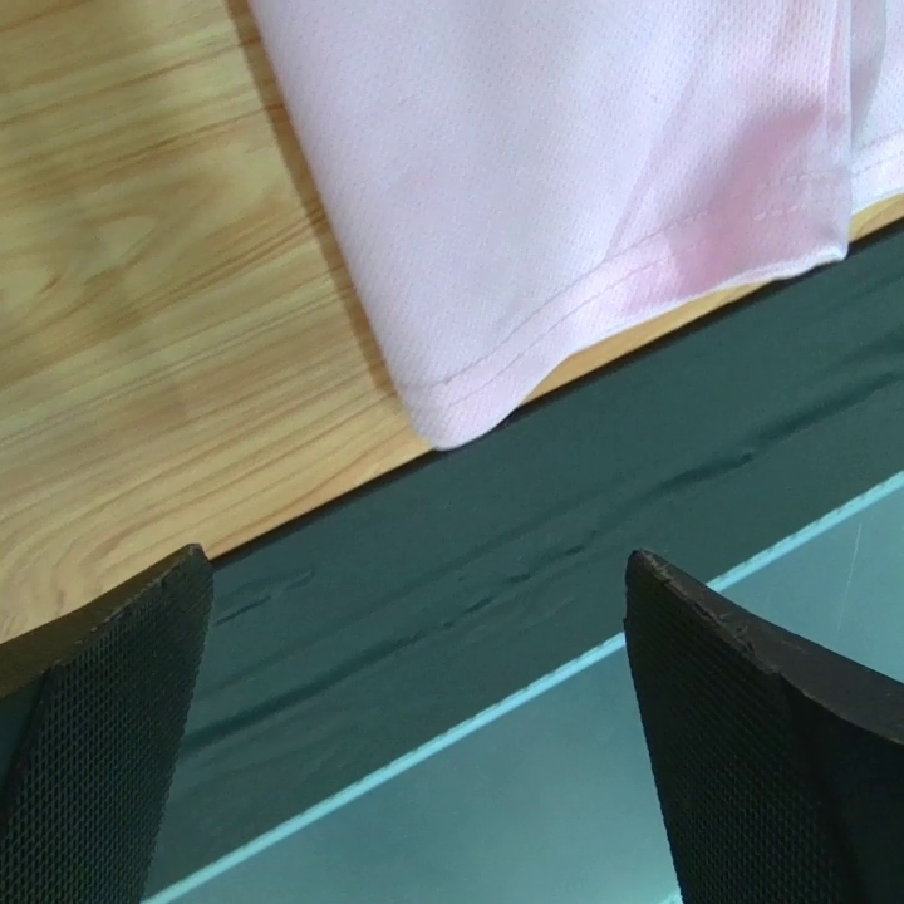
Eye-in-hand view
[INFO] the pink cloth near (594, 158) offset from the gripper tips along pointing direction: 3.2 inches.
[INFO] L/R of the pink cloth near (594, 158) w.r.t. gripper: Right.
